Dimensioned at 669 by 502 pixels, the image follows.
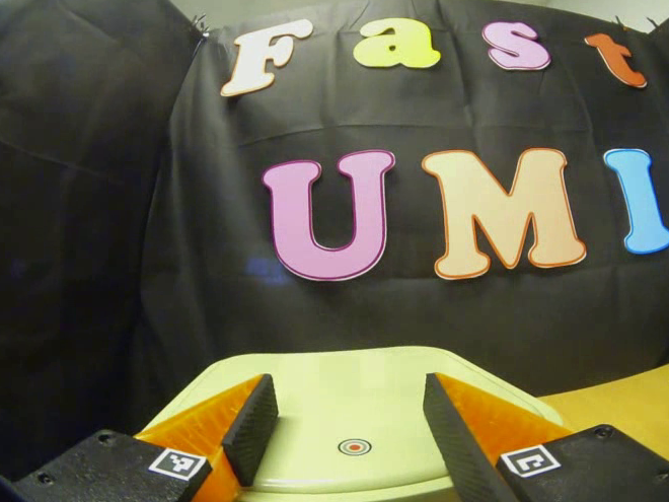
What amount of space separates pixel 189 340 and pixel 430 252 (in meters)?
0.63

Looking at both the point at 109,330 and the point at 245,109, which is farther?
the point at 245,109

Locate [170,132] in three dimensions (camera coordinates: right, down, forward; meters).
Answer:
(-0.473, -0.380, 0.789)

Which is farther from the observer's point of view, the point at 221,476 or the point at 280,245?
the point at 280,245

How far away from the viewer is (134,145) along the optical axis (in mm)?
662

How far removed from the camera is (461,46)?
61.7 cm

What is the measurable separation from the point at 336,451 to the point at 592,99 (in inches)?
36.83

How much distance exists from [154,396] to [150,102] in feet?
2.99

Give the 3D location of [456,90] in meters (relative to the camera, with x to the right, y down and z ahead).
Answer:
(0.275, -0.413, 0.617)

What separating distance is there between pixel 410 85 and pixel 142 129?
2.222 feet

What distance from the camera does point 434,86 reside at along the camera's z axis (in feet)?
2.06

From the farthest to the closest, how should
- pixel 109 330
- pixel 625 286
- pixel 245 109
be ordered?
pixel 245 109, pixel 109 330, pixel 625 286

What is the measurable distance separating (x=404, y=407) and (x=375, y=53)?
0.83m

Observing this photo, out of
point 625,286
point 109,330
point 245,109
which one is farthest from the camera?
point 245,109

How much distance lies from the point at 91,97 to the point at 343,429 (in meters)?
0.78

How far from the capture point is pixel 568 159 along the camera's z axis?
1.830 ft

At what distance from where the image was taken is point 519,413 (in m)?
0.10

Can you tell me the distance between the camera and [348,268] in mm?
653

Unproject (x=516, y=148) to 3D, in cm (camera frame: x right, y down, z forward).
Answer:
(39.0, -24.9, 58.7)

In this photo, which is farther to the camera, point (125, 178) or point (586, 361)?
point (125, 178)

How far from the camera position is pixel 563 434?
7.2 cm

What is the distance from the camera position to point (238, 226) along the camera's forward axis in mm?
722

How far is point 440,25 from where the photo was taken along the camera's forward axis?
2.063ft
